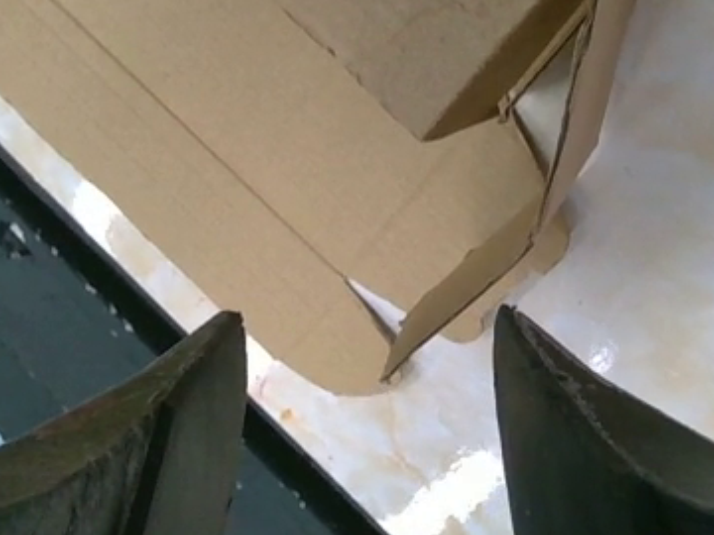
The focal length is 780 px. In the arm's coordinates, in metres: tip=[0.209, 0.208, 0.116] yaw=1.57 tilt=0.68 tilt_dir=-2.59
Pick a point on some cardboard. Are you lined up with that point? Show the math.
Cardboard: pixel (238, 66)
Where the gripper would land if it went straight down: (509, 189)
Offset right in the image: about -0.097 m
Offset up in the image: about 0.033 m
Image right, in the arm's axes = (cos(yaw), sin(yaw)) = (cos(1.57), sin(1.57)) = (0.001, 1.000)
Image up, in the arm's axes = (-sin(yaw), cos(yaw)) = (-1.000, 0.001)
Move = offset right * image right + offset up * image up = -0.097 * (0.001, 1.000) + 0.033 * (-1.000, 0.001) = (-0.033, -0.097) m
New position = tip + move = (0.209, 0.208) + (-0.033, -0.097) = (0.176, 0.111) m
Distance to move = sqrt((-0.033)^2 + (-0.097)^2) = 0.102 m
Lined up (within 0.02 m)? 0.102 >= 0.02, so no
